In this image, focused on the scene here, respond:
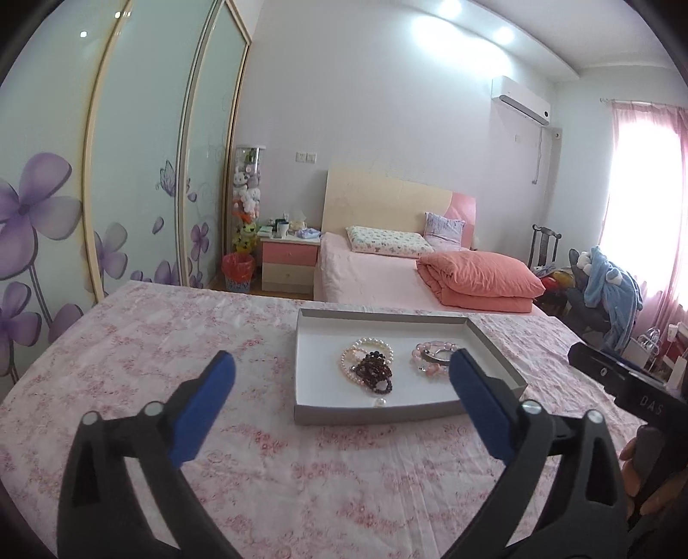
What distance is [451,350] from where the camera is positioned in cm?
41.7

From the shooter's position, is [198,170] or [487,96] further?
[487,96]

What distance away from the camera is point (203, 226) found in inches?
66.75

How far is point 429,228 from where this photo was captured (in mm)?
2247

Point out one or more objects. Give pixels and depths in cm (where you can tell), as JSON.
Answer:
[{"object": "tray", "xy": [494, 348], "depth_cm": 38.5}, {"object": "pearl bracelet", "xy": [369, 344]}, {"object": "flowered worktop", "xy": [150, 344], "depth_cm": 31.3}]

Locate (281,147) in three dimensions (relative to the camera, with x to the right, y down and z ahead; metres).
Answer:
(-0.523, -1.134, 2.019)

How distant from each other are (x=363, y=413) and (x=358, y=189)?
212.9cm

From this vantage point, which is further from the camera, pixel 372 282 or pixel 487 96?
pixel 487 96

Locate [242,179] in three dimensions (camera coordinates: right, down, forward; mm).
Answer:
(-799, -802, 1882)

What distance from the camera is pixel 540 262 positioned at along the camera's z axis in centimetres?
219.6

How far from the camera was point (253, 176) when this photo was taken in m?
1.902

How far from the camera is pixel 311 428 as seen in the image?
0.252 m

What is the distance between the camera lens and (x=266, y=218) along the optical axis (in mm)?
2233

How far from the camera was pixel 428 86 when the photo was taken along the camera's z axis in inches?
74.76

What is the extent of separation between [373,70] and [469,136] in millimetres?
1132

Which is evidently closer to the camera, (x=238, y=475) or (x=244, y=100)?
(x=238, y=475)

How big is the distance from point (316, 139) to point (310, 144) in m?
0.072

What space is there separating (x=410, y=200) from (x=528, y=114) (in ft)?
6.186
